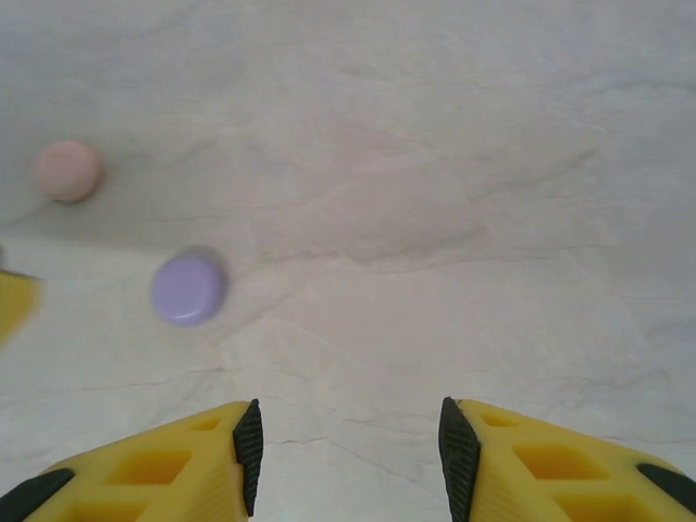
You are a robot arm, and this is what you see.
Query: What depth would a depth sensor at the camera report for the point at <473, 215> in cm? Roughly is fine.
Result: 29 cm
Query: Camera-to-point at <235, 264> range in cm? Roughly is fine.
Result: 31 cm
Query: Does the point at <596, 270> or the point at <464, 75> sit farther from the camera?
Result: The point at <464, 75>
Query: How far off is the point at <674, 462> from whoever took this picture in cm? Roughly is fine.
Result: 24 cm
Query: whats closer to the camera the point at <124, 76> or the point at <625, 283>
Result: The point at <625, 283>
